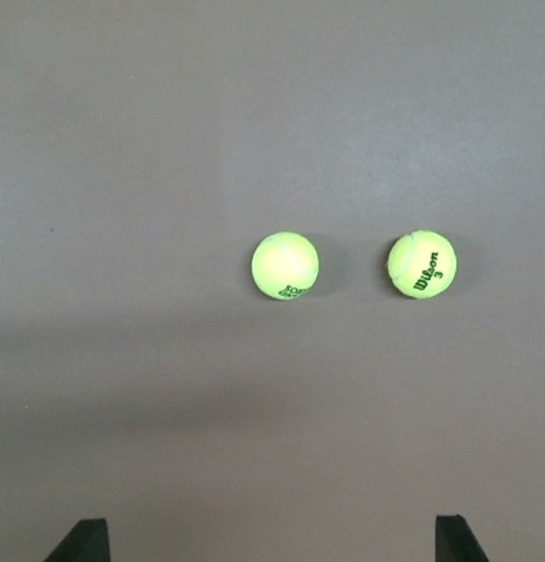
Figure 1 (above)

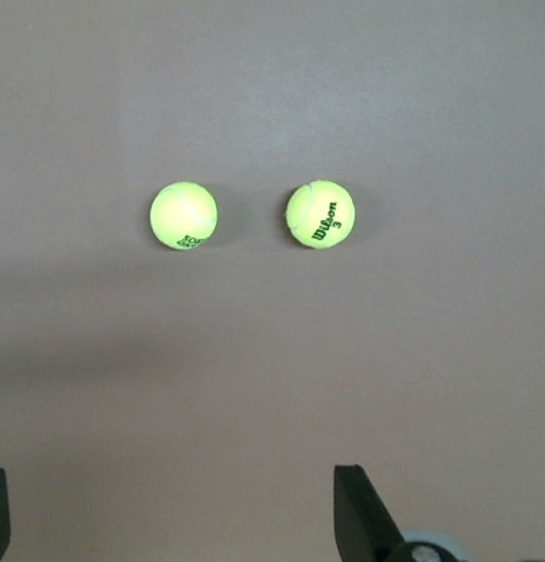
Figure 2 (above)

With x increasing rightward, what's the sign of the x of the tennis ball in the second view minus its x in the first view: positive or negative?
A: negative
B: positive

A

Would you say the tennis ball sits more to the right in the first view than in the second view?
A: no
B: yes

B

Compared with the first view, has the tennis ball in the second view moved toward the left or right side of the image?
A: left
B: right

A

